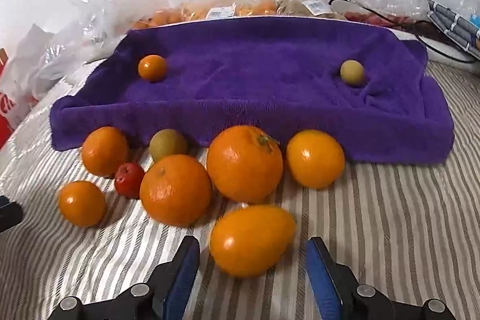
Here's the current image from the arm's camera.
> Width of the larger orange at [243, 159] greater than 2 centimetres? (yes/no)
yes
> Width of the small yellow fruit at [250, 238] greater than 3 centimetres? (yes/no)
yes
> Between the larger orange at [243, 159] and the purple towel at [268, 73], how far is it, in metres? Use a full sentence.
The segment joining the purple towel at [268, 73] and the larger orange at [243, 159] has a length of 0.144 metres.
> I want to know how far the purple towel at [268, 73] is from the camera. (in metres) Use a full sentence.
Relative to the camera, the purple towel at [268, 73] sits at a depth of 0.232 metres.
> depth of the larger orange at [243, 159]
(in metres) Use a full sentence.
The larger orange at [243, 159] has a depth from the camera of 0.124 metres.
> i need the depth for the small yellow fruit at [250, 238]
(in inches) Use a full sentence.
From the lens, the small yellow fruit at [250, 238] is about 4.2 inches away.
